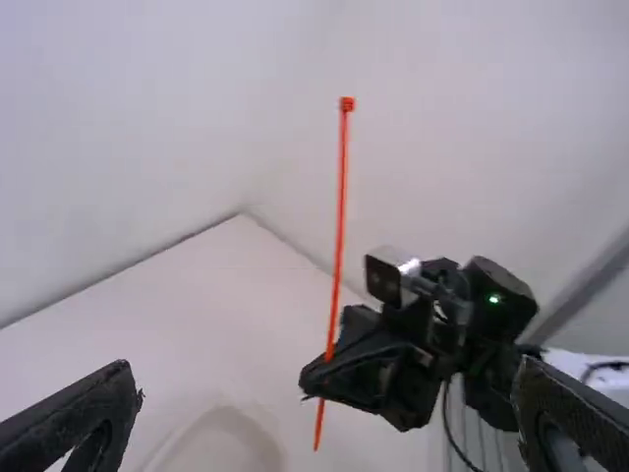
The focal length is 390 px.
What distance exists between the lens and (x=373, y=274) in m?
0.317

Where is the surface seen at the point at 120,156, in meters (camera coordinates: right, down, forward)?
(-0.273, -0.112, 0.514)

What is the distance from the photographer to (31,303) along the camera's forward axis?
528mm

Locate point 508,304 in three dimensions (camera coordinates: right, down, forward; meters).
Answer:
(0.162, 0.056, 0.333)

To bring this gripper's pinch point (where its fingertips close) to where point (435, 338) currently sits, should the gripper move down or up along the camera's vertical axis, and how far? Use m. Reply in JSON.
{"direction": "down", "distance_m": 0.043}

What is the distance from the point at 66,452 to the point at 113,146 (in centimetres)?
50.1

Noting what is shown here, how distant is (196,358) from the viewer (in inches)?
23.55

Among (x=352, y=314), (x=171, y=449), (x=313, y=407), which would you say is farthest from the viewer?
(x=313, y=407)

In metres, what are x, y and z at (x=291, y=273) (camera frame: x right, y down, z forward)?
(-0.077, 0.083, 0.939)

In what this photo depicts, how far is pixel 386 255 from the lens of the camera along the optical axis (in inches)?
12.24

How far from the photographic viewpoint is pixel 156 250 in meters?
0.758

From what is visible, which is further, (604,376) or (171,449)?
(171,449)

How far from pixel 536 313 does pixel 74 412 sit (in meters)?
0.364

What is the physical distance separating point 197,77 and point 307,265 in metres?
0.568

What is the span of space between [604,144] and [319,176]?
0.622 m

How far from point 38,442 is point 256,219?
3.353 ft

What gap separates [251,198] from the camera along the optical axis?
1.061m

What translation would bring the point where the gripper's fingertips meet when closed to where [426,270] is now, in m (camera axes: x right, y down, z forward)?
(0.079, -0.010, 0.201)

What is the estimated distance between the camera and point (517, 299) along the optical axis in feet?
1.094

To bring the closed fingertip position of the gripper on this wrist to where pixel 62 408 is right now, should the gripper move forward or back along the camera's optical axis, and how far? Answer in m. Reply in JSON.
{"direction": "back", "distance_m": 0.026}

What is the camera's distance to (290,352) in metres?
0.719

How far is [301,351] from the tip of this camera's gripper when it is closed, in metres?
0.667

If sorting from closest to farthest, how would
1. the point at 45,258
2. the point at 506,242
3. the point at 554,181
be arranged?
1. the point at 45,258
2. the point at 554,181
3. the point at 506,242

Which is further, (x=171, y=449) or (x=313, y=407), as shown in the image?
(x=313, y=407)

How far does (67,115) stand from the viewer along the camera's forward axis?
1.327ft

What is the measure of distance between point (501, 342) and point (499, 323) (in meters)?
0.023

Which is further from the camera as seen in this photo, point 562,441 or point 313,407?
point 313,407
